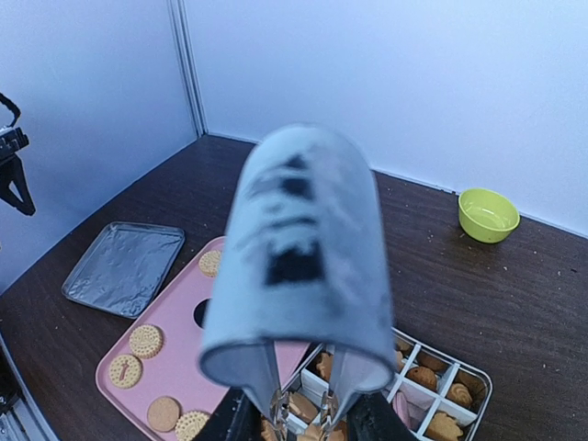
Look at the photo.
Q: How far is the white divided box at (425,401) from me, looking through this camera?
A: 25.8 centimetres
Q: side-to-side offset of the round tan cookie at (209,262) from fingertips
A: left: 13.7 centimetres
Q: Distance the end effector must still advance to draw even with the round tan cookie at (209,262)?
A: 32.3 centimetres
